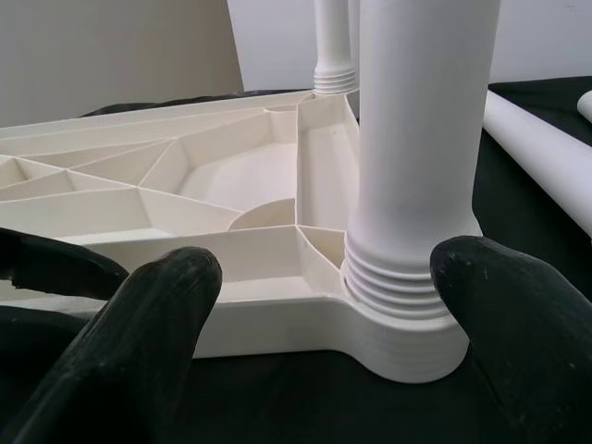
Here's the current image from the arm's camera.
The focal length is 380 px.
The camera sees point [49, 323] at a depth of 5.5in.
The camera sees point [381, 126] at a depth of 4.6in.
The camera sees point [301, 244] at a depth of 7.4in.
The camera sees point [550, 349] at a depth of 2.4in.
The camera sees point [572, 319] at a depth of 2.4in.
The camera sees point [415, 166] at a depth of 4.5in.
